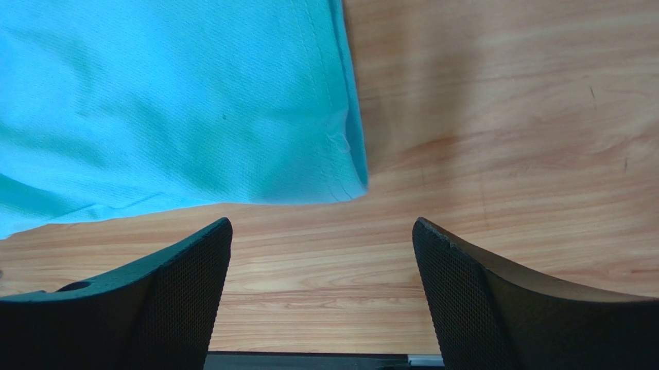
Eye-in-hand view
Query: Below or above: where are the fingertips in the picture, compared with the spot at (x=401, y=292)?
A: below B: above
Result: B
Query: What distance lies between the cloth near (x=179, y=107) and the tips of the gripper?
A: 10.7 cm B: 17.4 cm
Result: A
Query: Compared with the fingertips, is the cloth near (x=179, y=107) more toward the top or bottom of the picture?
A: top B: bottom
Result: A
